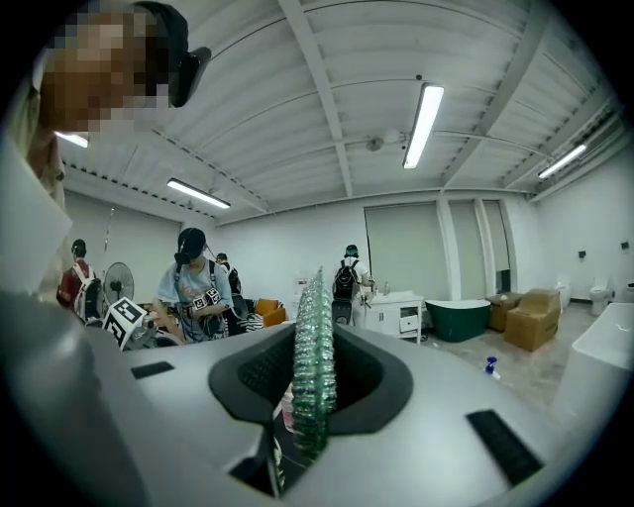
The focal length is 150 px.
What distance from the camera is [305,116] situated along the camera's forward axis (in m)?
1.260

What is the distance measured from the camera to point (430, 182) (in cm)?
233.6

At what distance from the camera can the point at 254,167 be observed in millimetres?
2023

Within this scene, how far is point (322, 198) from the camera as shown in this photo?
2.947 meters

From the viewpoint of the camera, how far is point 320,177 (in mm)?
2453

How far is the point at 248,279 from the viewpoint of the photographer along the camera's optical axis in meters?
3.421

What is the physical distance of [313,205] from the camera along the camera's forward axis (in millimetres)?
3197

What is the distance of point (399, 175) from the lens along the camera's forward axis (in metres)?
2.357

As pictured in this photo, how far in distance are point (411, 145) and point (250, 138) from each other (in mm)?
1861

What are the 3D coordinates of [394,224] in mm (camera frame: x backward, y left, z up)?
(-2815, -1564, 540)

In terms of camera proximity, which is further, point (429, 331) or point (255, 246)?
point (255, 246)

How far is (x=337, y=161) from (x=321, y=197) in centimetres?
96.6

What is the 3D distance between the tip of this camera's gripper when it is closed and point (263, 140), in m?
2.116

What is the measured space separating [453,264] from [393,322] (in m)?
1.610

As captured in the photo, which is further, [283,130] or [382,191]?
[382,191]

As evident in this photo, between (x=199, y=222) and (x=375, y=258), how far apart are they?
446.5 centimetres

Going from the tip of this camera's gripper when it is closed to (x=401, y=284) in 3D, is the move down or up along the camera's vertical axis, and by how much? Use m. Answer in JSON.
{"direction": "down", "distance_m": 0.605}

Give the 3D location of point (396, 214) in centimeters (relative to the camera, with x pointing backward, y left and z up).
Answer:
(-282.6, -162.7, 75.3)

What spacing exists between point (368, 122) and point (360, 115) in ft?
0.456

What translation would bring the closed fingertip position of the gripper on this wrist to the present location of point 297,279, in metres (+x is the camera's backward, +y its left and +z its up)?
(-2.691, 0.379, -0.501)

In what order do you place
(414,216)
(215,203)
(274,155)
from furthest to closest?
(414,216) > (215,203) > (274,155)

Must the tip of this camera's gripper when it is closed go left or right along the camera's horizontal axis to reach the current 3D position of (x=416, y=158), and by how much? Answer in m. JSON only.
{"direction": "right", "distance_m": 1.217}

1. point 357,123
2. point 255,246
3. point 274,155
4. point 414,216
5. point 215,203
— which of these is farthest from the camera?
point 255,246

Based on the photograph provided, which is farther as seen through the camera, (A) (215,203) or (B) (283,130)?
(A) (215,203)

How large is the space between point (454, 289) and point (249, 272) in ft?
14.455

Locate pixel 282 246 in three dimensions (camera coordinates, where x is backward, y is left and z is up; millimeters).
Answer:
(-3273, 783, 106)

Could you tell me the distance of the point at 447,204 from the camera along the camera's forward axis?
7.846 ft
